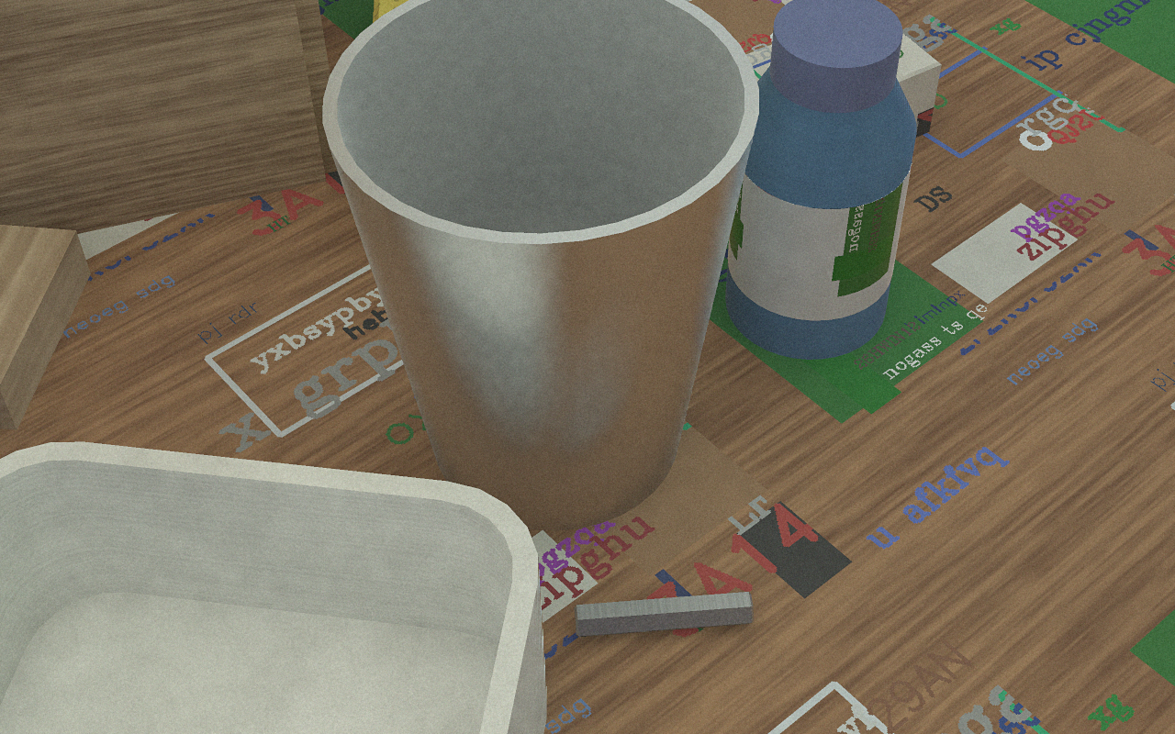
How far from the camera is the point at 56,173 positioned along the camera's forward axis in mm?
451

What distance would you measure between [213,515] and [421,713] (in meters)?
0.06

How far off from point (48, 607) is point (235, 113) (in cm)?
15.3

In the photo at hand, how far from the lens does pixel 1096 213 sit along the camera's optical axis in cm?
46.8

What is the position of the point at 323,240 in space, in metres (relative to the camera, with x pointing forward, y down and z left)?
(0.465, -0.036, 0.076)

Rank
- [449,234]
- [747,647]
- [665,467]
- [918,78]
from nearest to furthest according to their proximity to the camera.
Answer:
[449,234], [747,647], [665,467], [918,78]

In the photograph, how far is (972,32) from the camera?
527 mm

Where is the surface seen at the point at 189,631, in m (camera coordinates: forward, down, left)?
(0.373, 0.061, 0.091)

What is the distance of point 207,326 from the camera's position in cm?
44.3

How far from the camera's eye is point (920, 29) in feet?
1.73

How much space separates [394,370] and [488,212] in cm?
5.6

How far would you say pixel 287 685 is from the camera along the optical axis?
363 millimetres

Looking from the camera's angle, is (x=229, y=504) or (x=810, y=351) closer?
(x=229, y=504)

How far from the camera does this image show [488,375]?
344 millimetres

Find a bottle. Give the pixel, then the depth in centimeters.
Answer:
[822, 183], 38.6 centimeters

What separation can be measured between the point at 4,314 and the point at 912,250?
24.7 cm

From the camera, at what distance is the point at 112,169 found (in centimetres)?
45.6

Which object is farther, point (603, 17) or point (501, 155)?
point (501, 155)
